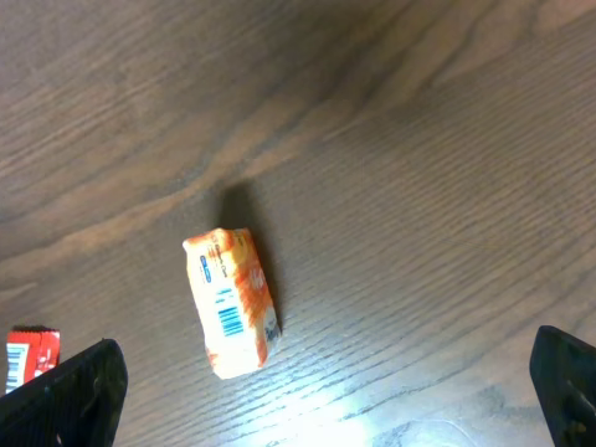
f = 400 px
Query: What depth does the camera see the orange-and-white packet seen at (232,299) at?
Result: The orange-and-white packet seen at (232,299) sits 8.1 in from the camera.
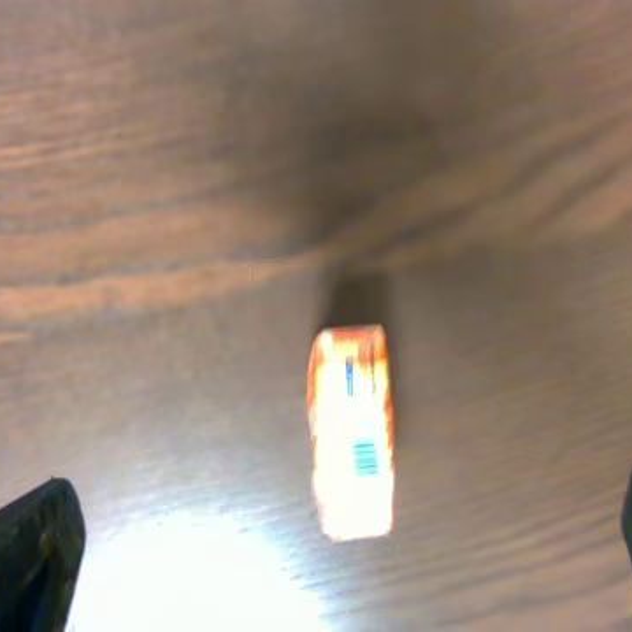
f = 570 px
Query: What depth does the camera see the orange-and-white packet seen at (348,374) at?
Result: The orange-and-white packet seen at (348,374) sits 8.2 in from the camera.
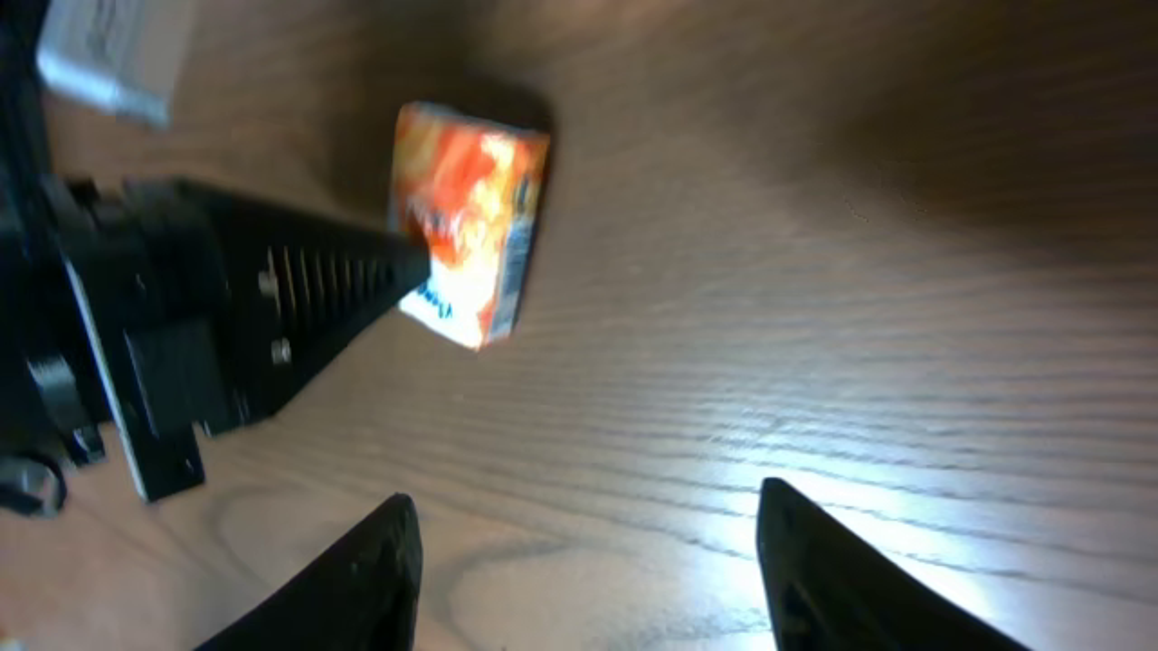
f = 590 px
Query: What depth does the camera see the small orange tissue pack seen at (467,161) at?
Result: The small orange tissue pack seen at (467,161) sits 7.3 in from the camera.
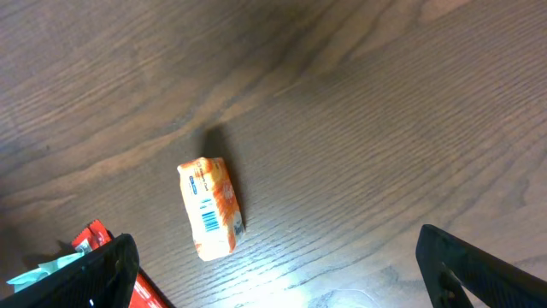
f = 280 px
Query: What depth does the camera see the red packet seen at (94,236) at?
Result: The red packet seen at (94,236) sits 10.5 in from the camera.
